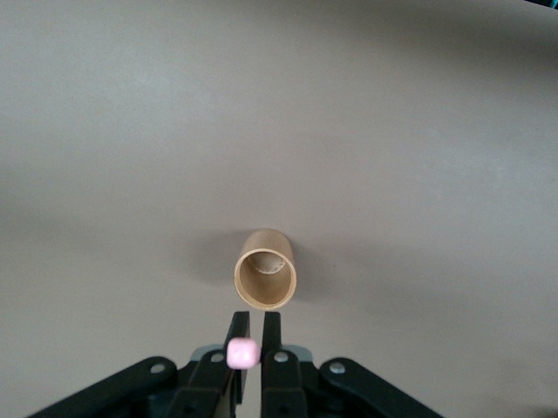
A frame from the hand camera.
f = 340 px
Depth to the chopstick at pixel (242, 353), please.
12.0 centimeters.
